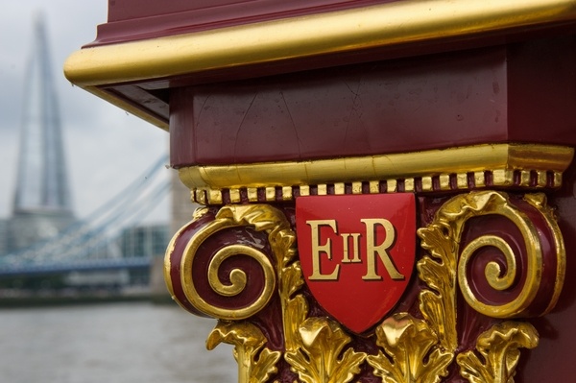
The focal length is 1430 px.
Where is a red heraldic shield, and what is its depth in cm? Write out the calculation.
Position in the image: (357, 252)
Opposite edges: (354, 195), (360, 332)
Apparent size = sqrt((360 - 354)**2 + (332 - 195)**2) = 137 px
True size ~ 22.9 cm
Distance from the camera = focal length * true size / apparent size = 1430 * 22.9 / 137 = 239.0 cm
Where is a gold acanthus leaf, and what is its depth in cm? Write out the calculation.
Position in the image: (439, 283)
Opposite edges: (434, 224), (445, 348)
Apparent size = sqrt((445 - 434)**2 + (348 - 224)**2) = 124 px
True size ~ 20.5 cm
Distance from the camera = focal length * true size / apparent size = 1430 * 20.5 / 124 = 236.4 cm
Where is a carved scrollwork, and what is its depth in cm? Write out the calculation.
Position in the image: (505, 252)
Opposite edges: (465, 195), (545, 312)
Apparent size = sqrt((545 - 465)**2 + (312 - 195)**2) = 142 px
True size ~ 22.6 cm
Distance from the camera = focal length * true size / apparent size = 1430 * 22.6 / 142 = 227.6 cm
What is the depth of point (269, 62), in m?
2.346
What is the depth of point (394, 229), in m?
2.346
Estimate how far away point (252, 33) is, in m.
2.346
